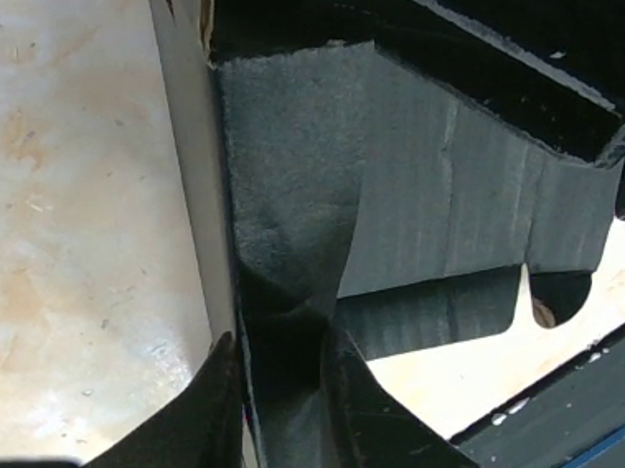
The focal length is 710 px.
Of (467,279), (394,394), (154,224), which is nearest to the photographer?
(154,224)

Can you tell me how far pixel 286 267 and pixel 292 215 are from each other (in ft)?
0.035

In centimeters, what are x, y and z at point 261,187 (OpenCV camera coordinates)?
(-0.8, -0.7, 10.8)

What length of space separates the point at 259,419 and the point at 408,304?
107 mm

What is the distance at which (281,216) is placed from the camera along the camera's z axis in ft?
0.370

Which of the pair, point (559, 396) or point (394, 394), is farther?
point (559, 396)

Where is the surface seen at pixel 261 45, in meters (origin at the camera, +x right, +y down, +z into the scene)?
(-0.007, -0.025, 0.096)

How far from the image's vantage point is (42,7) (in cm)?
15.4

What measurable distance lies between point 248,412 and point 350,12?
76mm

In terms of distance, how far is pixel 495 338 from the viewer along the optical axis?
26.8 centimetres

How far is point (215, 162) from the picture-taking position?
0.341ft

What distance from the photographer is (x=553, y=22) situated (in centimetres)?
9.8

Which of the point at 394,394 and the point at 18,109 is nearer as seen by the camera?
the point at 18,109

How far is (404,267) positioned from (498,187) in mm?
38

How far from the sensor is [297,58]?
0.097m

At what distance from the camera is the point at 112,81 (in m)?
0.168

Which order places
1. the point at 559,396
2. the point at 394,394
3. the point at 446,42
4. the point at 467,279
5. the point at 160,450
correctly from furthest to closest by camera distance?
the point at 559,396 → the point at 394,394 → the point at 467,279 → the point at 446,42 → the point at 160,450

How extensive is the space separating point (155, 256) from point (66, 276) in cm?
2.5

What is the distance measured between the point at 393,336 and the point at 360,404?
0.139 m

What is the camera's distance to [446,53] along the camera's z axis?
0.120m

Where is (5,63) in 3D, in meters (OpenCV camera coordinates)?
(-0.069, -0.038, 0.158)

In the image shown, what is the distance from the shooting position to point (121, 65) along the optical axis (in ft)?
0.547

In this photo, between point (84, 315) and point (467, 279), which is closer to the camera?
point (84, 315)
